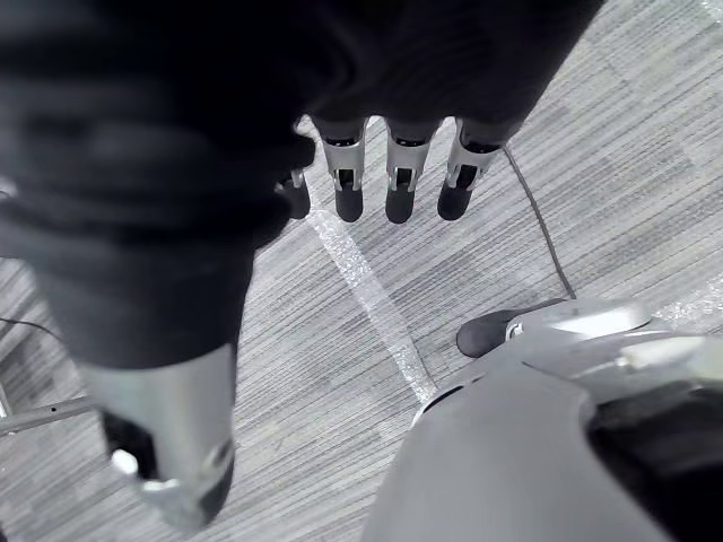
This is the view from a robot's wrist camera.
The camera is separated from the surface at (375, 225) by 66 cm.
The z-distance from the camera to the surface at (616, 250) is 54 cm.
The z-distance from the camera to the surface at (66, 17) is 4 cm.
